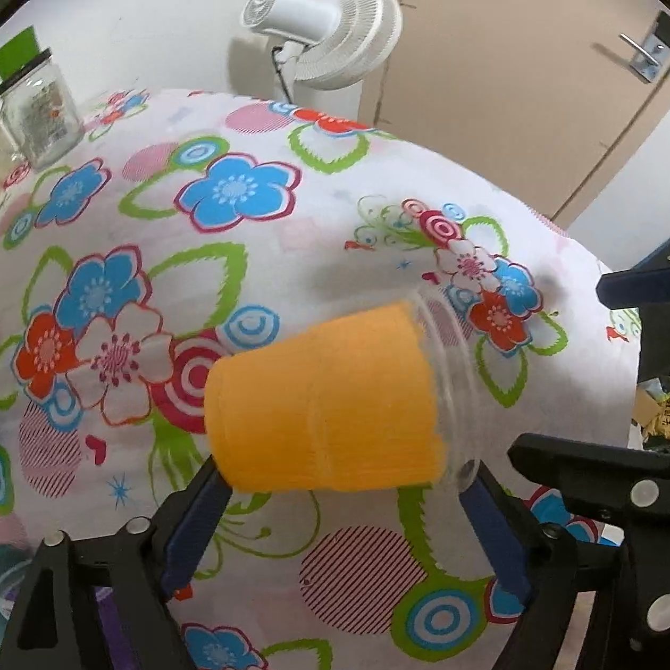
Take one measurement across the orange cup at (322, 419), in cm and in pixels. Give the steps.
Real size ≈ 5.2 cm
Edge pixels: (309, 327), (333, 490)
Size in pixels = sqrt((333 - 309)^2 + (490 - 327)^2) = 165 px
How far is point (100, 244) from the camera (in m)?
0.17
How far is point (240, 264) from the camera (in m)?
0.17
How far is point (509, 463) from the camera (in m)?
0.15
